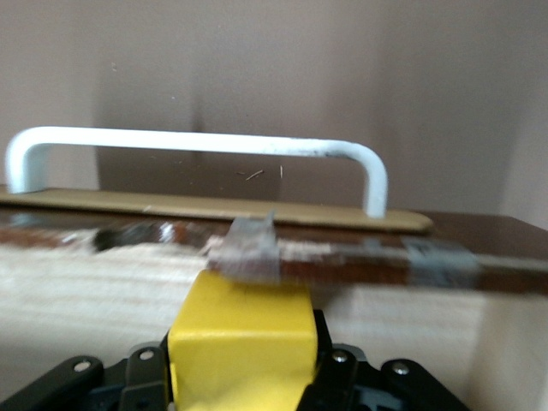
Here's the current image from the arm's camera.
I'd like the distance from the camera to the point at <445, 354>. I need it in cm. Answer in JSON. Answer: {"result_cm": 17.8}
Relative to the camera, is the point at <335, 308> nearer than the point at <342, 262>? Answer in JSON. Answer: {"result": false}
which of the point at <137, 296> and the point at <251, 382> does the camera see from farther away
Answer in JSON. Answer: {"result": "point at <137, 296>"}
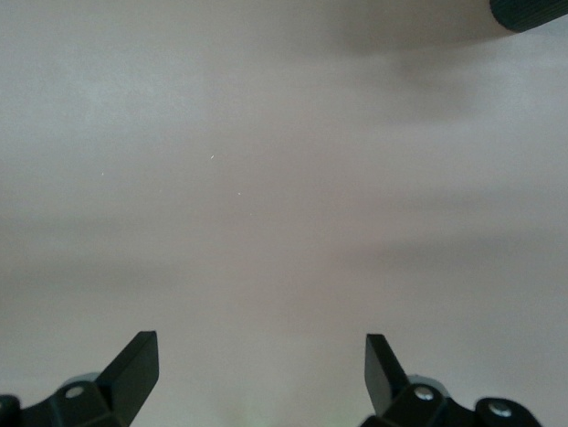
I'd like the distance from the camera to the point at <494, 400>. I need it in cm. Answer in JSON. Answer: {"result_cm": 9.9}
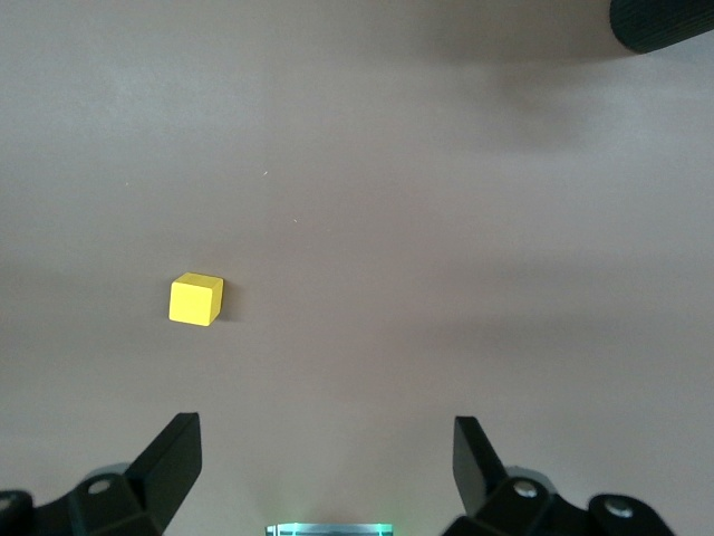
I'd like the distance from the camera to the point at <316, 152>. I need it in cm. Answer in JSON. Answer: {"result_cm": 53.1}
